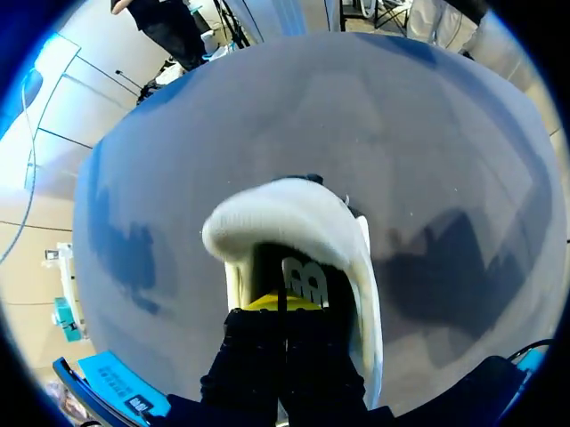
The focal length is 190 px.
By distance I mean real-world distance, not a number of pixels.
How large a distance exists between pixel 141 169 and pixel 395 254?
0.363 m

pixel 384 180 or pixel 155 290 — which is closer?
pixel 384 180

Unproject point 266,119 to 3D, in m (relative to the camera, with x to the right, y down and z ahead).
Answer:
(-0.018, -0.108, 0.187)

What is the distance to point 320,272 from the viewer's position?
0.381 feet

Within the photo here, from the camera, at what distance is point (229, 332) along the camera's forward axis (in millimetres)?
67

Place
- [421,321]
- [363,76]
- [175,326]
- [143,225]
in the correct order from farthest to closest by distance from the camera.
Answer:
1. [143,225]
2. [175,326]
3. [363,76]
4. [421,321]

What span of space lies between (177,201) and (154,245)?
0.241 feet

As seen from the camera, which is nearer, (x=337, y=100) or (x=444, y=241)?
(x=444, y=241)

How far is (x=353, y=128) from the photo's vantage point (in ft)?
0.536

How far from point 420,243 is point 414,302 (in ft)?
0.185

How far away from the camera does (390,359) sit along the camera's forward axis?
5.00 inches

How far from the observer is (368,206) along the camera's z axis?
153mm

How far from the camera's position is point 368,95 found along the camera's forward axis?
0.533 ft

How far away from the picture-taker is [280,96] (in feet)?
0.616

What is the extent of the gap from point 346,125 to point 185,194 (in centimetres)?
19.4

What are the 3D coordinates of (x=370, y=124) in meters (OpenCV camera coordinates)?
(0.088, -0.095, 0.159)

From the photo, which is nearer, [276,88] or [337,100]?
[337,100]

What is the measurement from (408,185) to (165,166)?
11.56 inches

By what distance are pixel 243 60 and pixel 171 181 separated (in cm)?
21.7

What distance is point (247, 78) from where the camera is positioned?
20.5cm

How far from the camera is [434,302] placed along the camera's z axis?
0.409 feet

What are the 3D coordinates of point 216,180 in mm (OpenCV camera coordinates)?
(-72, -41, 193)

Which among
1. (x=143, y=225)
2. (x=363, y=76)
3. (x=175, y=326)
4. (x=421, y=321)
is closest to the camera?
(x=421, y=321)
